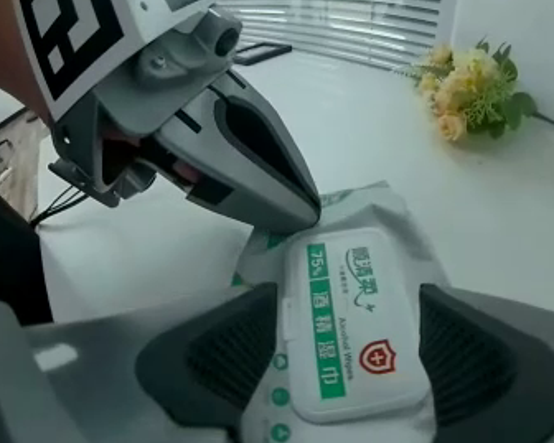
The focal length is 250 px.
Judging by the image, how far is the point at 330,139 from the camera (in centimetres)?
29.7

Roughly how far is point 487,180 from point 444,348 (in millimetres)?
238

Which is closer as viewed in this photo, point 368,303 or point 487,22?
point 368,303

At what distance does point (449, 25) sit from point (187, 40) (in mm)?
449

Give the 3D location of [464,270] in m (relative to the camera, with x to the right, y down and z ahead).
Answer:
(0.140, 0.046, 0.162)

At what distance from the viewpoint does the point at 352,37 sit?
1.437 feet

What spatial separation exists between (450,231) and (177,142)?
0.700ft

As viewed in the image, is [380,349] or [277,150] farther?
[277,150]

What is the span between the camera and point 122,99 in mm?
88

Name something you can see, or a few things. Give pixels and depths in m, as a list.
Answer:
- wet wipes pack (347, 359): 0.108 m

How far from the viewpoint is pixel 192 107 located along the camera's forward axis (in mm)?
116

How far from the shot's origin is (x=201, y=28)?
105 mm

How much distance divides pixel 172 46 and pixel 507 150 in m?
0.37

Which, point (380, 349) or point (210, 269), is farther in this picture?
point (210, 269)

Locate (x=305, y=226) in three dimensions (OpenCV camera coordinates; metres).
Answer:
(0.017, 0.003, 0.155)

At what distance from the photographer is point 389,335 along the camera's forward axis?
10.9 cm

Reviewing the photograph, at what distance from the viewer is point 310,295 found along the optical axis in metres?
0.13

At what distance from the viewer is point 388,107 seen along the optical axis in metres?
0.33
